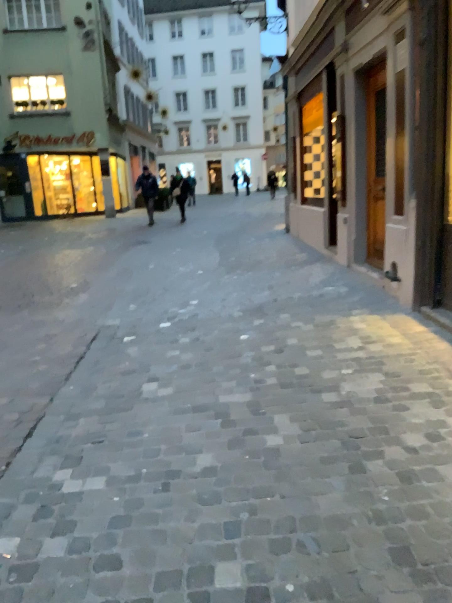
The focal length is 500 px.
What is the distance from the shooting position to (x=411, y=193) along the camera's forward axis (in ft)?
14.0

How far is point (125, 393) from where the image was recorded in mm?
3146

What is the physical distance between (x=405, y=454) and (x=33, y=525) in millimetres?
1584

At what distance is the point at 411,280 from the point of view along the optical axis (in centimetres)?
438

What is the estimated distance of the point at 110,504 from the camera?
2076 millimetres

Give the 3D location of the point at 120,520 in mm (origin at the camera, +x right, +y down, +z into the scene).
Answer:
(-410, 882, 1969)

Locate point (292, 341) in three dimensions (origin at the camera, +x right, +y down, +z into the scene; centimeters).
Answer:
(50, 35, 380)

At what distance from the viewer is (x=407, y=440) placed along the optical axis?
7.68ft

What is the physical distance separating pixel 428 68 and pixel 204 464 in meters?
3.44

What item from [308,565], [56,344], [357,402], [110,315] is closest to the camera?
[308,565]

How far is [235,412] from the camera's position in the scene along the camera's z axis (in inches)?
109

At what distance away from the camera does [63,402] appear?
10.1 ft

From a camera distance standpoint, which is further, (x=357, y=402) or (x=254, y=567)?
(x=357, y=402)

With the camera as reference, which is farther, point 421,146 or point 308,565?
point 421,146

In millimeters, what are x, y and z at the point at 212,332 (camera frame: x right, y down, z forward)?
(-109, 310, 4188)

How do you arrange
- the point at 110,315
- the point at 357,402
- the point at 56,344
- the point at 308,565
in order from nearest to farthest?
the point at 308,565, the point at 357,402, the point at 56,344, the point at 110,315

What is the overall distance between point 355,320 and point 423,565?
8.68ft

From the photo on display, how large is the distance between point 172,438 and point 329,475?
0.83 m

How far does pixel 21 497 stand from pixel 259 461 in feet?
3.43

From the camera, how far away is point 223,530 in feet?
6.12

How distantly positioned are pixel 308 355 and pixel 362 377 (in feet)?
1.63

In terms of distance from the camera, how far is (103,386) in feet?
10.7

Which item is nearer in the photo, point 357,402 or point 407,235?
point 357,402
